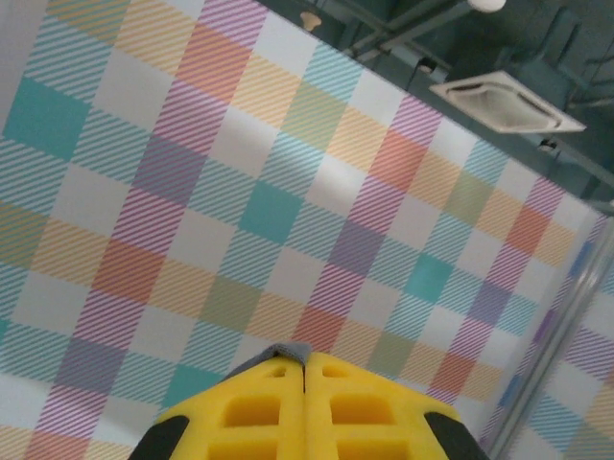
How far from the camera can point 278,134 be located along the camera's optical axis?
60.8 centimetres

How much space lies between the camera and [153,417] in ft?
2.165

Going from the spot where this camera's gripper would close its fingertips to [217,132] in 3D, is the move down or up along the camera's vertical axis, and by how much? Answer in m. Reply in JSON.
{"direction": "up", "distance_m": 0.188}

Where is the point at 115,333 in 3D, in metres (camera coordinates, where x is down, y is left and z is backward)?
(0.166, 0.303, -0.611)

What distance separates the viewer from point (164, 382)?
65.1cm

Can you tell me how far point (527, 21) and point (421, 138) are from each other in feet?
9.442

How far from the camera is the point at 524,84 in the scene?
272.5 centimetres

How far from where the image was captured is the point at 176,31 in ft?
1.760

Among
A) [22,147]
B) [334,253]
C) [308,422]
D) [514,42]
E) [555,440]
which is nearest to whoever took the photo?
[308,422]

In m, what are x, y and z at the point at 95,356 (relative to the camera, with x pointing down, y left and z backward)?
(0.204, 0.337, -0.610)

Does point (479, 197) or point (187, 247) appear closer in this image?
point (187, 247)

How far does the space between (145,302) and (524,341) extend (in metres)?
0.820

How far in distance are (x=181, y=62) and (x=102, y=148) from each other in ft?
0.560

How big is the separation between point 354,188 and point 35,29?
1.682 feet

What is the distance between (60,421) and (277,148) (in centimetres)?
57.7

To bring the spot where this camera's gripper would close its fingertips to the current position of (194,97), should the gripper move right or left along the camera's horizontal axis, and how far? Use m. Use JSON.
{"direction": "left", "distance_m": 0.162}

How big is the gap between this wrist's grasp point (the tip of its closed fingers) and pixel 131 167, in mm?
550

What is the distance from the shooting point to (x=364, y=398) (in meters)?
0.071

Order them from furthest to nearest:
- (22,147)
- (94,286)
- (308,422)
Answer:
(94,286), (22,147), (308,422)

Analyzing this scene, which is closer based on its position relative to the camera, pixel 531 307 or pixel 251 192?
pixel 251 192

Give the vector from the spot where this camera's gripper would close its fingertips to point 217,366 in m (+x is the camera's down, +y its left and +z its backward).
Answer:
(0.207, 0.151, -0.579)

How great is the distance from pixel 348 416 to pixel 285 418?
1.6cm

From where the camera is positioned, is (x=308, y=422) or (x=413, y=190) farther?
(x=413, y=190)

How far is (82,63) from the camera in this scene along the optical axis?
1.692 ft

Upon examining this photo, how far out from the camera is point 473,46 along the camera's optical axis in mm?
3263

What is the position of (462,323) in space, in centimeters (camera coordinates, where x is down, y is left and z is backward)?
(19.6, -34.4, -79.8)

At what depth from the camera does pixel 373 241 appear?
2.286ft
